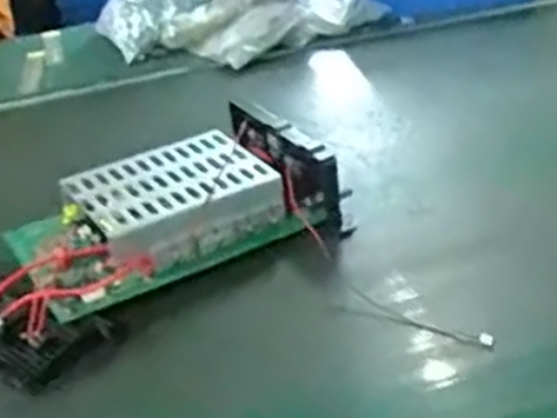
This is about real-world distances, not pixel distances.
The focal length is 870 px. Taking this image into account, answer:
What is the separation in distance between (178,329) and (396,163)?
340 mm

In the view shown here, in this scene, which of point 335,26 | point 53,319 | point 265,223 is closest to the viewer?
point 53,319

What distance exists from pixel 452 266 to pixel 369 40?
1.941ft

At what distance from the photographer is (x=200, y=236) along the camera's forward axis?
0.855 metres

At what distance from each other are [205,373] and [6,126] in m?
0.724

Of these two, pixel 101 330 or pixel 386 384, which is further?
pixel 101 330

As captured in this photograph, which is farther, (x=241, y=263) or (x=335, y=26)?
(x=335, y=26)

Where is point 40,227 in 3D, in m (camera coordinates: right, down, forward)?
(-0.245, 0.017, 0.930)

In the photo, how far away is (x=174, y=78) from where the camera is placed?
136.1 cm

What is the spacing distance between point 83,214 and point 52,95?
1.738 ft

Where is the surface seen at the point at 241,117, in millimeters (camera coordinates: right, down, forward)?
(-40, -105, 985)

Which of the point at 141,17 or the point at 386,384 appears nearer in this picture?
the point at 386,384

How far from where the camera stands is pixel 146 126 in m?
1.398

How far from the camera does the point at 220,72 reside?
1335 mm

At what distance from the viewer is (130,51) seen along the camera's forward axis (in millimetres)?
1399

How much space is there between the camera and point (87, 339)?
31.91 inches

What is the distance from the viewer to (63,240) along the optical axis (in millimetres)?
897

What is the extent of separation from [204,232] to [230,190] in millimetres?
53

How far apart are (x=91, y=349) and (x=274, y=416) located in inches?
7.16

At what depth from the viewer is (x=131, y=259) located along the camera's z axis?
825 mm

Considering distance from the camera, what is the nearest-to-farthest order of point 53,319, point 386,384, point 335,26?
point 386,384 < point 53,319 < point 335,26

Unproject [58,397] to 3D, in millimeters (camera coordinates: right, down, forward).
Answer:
(-190, 162, 795)

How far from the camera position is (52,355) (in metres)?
0.799
